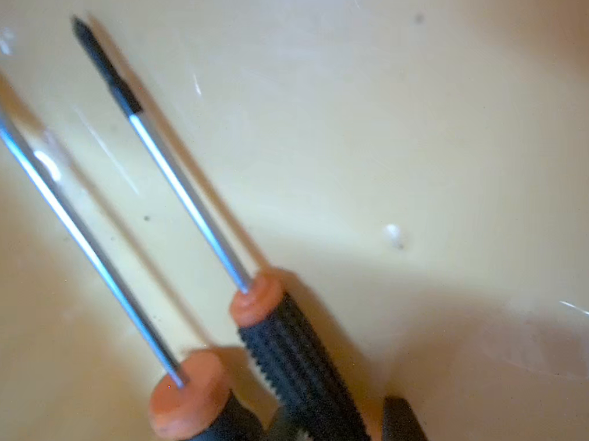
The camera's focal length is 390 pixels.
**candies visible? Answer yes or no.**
No

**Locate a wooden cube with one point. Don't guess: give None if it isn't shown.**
None

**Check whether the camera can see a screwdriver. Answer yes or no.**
Yes

